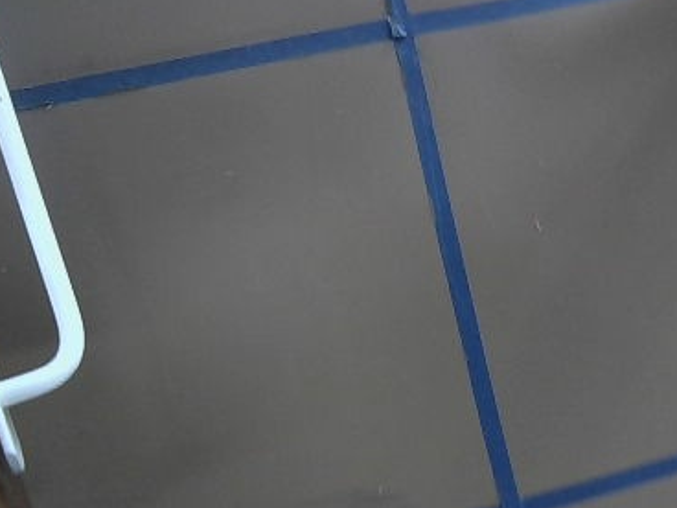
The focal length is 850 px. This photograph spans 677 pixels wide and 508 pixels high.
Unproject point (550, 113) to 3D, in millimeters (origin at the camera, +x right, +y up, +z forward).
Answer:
(104, 69, 431)

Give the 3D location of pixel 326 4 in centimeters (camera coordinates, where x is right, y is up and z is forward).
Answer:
(-0.6, 11.9, 41.2)

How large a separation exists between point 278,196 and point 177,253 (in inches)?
2.16

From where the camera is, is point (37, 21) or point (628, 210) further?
point (628, 210)

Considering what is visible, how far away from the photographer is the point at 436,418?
0.41m

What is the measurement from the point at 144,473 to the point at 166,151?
0.494ft

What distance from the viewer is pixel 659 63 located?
1.454 ft

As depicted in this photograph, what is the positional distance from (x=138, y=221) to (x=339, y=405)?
129 millimetres

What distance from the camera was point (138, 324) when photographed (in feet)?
1.28

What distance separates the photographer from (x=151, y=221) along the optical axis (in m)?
0.39

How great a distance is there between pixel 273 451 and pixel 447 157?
16.5 centimetres

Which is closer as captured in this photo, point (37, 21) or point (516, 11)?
point (37, 21)

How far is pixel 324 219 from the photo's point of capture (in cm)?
40.8

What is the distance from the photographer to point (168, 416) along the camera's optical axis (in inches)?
15.37

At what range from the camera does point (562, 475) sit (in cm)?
42.5

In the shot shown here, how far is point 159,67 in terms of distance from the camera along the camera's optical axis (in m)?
0.40

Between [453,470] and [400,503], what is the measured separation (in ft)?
0.10

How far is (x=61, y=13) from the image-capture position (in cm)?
38.9

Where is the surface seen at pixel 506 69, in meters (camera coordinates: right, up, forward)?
(0.082, 0.090, 0.428)

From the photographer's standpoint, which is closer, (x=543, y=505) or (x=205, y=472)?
(x=205, y=472)

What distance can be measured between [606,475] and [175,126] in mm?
273
